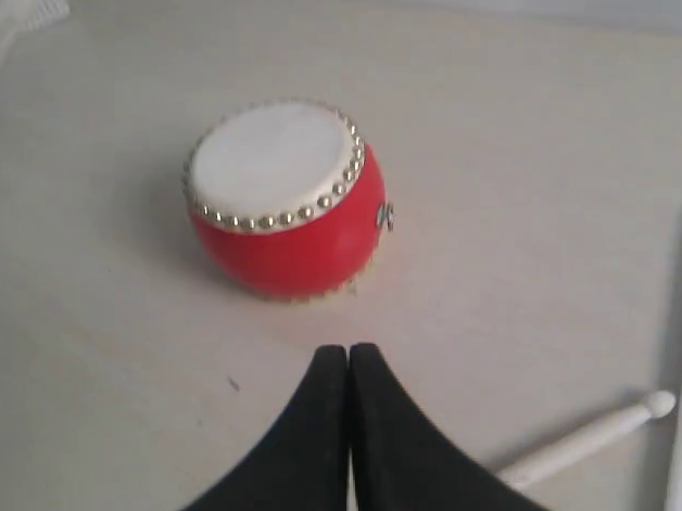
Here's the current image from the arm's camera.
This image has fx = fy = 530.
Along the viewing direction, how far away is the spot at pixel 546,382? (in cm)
About 33.0 cm
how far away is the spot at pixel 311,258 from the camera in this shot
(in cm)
About 33.7 cm
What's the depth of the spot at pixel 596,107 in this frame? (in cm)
About 45.6 cm
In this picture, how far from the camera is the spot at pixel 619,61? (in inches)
About 19.1 in
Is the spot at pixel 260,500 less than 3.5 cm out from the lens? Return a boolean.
False
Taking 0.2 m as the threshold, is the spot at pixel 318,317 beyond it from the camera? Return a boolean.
True
